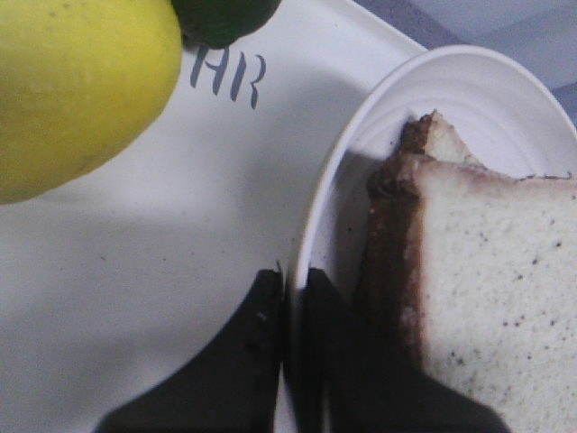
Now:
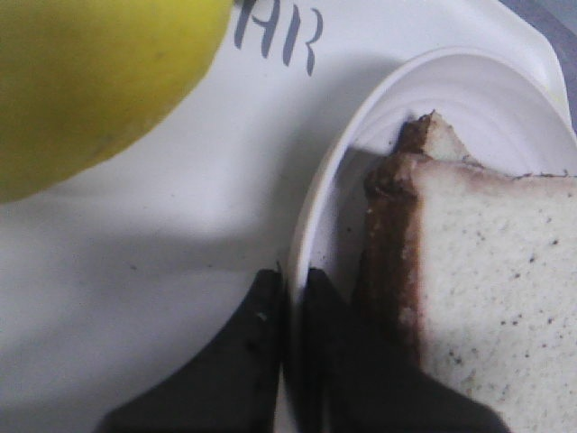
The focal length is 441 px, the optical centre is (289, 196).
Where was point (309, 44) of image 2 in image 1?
[253, 84]
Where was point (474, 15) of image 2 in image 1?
[401, 58]
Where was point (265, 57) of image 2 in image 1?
[216, 94]
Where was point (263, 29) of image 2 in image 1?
[214, 72]
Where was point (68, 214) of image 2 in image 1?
[54, 214]
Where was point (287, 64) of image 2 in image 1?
[234, 100]
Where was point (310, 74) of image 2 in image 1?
[254, 107]
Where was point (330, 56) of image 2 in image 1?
[271, 93]
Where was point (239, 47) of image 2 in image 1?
[194, 86]
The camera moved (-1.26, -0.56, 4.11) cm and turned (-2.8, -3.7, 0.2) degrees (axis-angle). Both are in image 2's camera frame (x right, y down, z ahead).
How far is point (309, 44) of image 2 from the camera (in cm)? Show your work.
Match in image 1: (253, 84)
Lens distortion: small
With the camera's turn undone = (253, 84) rotated by (2.8, 3.7, -0.2) degrees = (281, 61)
Parallax in x = 281 - 309 = -28 px
Pixels from centre = 281 - 289 = -8 px
Depth = (focal length * move right - pixels from centre * move ahead) / parallax = (441 * (-1.26) - (-8) * 4.11) / (-28) = (-555.66 - (-32.88)) / (-28) = -522.78 / (-28) = 18.7 cm
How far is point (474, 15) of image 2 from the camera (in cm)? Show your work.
Match in image 1: (401, 58)
Lens distortion: small
With the camera's turn undone = (401, 58) rotated by (2.8, 3.7, -0.2) degrees = (434, 31)
Parallax in x = 434 - 474 = -40 px
Pixels from centre = 434 - 289 = 145 px
Depth = (focal length * move right - pixels from centre * move ahead) / parallax = (441 * (-1.26) - 145 * 4.11) / (-40) = (-555.66 - 595.95) / (-40) = -1151.61 / (-40) = 28.8 cm
